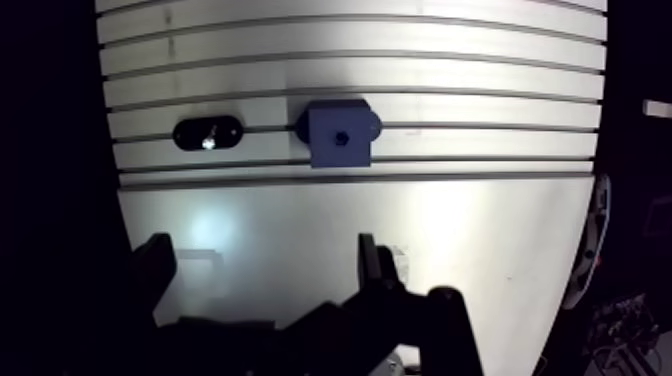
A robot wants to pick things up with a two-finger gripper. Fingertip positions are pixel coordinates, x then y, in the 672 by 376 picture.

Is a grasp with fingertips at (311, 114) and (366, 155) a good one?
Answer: No

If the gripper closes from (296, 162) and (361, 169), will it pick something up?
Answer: No

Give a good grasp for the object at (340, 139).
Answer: [[304, 134], [374, 131]]

